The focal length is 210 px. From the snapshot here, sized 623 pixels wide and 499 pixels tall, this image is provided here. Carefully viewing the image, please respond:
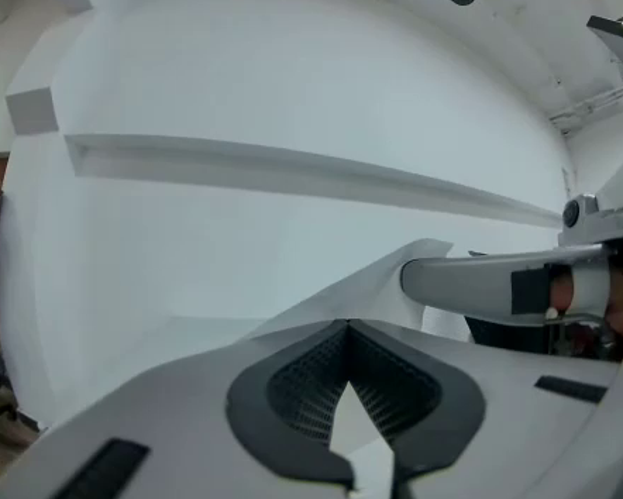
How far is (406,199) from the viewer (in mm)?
1077

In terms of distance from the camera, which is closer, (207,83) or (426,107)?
(207,83)

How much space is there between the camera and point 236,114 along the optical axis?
74.4 centimetres

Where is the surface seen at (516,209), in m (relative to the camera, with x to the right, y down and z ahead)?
(1.808, -0.302, 1.346)

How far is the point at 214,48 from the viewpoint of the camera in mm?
698

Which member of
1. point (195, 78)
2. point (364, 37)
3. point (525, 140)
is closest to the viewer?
point (195, 78)

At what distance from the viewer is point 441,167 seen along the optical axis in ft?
3.176

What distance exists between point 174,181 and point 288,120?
22.00 inches

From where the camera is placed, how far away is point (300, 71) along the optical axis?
79.1cm

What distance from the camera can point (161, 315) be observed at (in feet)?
2.744

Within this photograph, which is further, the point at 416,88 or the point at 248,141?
the point at 416,88

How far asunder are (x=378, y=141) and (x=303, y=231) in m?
0.555

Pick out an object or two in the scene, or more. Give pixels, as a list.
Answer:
- tissue (381, 282)

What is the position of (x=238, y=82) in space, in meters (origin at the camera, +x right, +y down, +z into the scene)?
(-0.338, -0.695, 0.736)

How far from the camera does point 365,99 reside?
2.844ft

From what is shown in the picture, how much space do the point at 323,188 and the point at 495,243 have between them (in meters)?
1.388

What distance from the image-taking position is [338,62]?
0.830 meters

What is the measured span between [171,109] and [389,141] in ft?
3.231
